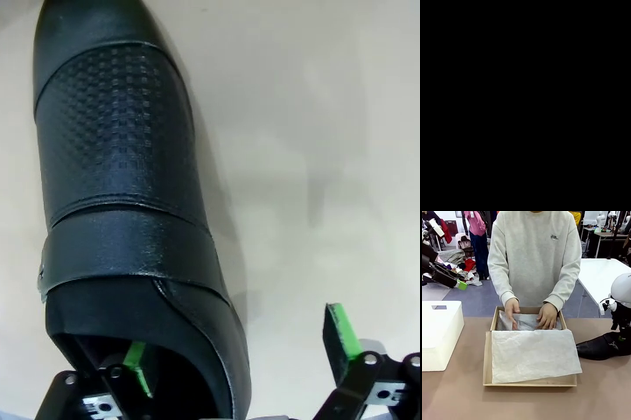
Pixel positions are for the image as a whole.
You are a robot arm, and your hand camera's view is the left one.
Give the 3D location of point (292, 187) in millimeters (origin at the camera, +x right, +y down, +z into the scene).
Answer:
(46, -13, 173)

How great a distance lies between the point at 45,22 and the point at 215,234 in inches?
6.10

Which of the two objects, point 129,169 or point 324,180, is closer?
point 129,169

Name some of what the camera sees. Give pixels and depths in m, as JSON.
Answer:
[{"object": "shoe", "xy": [122, 201], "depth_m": 0.104}, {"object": "bare table", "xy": [358, 131], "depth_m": 0.160}]

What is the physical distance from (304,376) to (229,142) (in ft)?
0.583

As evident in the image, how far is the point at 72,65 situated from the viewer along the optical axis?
121 mm

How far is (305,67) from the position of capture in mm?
154

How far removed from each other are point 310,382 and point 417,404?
163 mm

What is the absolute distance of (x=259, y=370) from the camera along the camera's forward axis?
0.692ft

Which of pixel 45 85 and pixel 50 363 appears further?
pixel 50 363

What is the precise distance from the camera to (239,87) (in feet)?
0.531

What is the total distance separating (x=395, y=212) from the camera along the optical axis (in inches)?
6.68

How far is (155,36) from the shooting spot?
0.131m

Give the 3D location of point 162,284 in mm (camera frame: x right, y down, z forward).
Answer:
(-15, 24, 98)

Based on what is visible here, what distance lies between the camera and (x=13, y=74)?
0.563 feet

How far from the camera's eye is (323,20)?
5.73 inches

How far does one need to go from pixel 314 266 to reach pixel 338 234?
0.024 meters

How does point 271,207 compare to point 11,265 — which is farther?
point 11,265
